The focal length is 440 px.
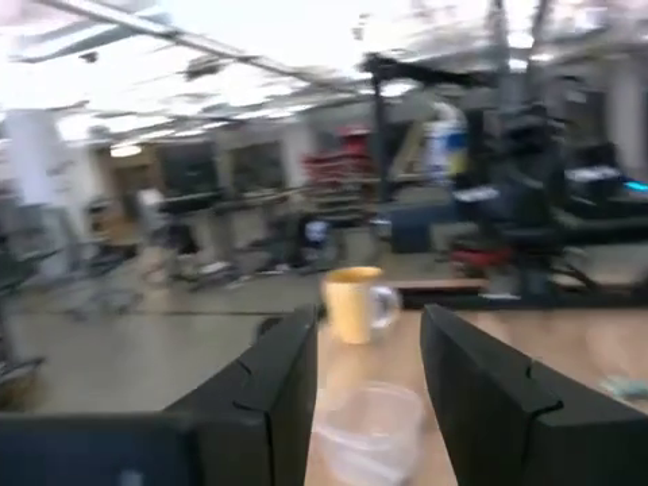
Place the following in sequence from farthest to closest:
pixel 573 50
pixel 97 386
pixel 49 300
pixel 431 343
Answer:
pixel 49 300
pixel 573 50
pixel 97 386
pixel 431 343

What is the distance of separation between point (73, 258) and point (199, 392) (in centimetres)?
435.4

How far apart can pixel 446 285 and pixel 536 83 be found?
0.958 feet

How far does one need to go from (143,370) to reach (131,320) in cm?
92.0

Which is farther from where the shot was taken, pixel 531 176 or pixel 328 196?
pixel 328 196

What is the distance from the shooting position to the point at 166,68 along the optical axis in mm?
4172

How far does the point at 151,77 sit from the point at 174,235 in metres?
1.590

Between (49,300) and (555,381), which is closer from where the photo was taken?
(555,381)

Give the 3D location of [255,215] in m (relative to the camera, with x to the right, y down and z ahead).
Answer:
(-0.649, -0.263, 4.184)

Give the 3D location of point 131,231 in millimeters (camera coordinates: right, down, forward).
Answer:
(-1741, -104, 3972)

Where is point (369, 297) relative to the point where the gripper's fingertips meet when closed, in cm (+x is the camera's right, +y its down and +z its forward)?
(4.4, 4.7, 42.6)

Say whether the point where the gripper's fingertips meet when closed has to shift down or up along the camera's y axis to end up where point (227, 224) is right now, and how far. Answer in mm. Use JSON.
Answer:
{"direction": "up", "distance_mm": 187}

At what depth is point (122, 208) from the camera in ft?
13.007

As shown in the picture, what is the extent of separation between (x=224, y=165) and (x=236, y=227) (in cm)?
58.6

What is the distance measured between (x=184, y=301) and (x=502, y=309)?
125.97 inches

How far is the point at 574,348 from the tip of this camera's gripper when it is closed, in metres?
0.414

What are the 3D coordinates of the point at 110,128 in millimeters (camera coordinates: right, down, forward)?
(-2107, -1123, 4322)

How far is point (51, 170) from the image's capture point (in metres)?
3.924

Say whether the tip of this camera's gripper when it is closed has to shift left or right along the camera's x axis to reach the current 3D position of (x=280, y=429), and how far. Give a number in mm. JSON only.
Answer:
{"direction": "left", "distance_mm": 18}

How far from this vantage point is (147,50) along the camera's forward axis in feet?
13.485

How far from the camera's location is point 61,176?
3971 mm

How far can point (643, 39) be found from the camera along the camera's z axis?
11.123 ft

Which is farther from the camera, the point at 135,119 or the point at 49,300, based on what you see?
the point at 135,119

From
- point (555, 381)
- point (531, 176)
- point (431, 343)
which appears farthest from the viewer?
point (531, 176)

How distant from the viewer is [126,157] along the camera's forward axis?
4119mm

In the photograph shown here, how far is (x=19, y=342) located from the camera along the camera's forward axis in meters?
3.174

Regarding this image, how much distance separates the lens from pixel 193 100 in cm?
424.5
